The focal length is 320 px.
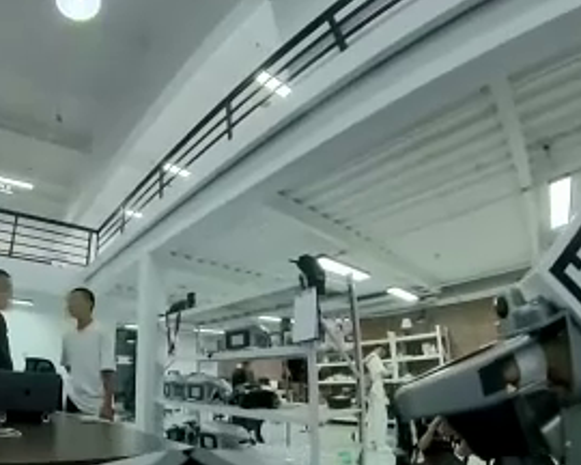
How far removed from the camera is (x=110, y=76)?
480.9cm

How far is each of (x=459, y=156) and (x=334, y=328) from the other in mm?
1776

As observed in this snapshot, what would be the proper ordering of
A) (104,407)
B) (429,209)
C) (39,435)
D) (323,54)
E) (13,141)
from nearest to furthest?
(39,435) → (104,407) → (323,54) → (429,209) → (13,141)

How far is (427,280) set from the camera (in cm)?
579.1

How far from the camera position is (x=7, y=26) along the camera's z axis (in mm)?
3378

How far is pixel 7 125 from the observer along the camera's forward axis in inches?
191.41

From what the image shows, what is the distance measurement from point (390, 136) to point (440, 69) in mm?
777

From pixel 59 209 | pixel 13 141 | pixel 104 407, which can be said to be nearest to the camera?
pixel 104 407

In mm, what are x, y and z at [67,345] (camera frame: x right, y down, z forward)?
(-1427, 720, 1692)

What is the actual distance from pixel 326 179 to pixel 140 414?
9.135ft

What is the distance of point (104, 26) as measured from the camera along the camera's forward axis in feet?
13.264

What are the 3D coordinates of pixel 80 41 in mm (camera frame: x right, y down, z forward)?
(-2927, -3125, 4095)

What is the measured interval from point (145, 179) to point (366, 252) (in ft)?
10.053

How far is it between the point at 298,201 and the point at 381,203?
33.76 inches

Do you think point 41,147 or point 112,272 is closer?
point 112,272

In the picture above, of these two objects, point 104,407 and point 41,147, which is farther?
point 41,147

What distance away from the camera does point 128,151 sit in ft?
16.215

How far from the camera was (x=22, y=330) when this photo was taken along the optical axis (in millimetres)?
4054

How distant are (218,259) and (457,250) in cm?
347.2

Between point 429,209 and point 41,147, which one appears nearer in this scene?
point 429,209

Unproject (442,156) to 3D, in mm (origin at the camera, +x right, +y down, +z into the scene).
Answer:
(1249, -634, 2768)

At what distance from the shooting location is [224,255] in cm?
442.5

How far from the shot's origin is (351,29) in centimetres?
245.5
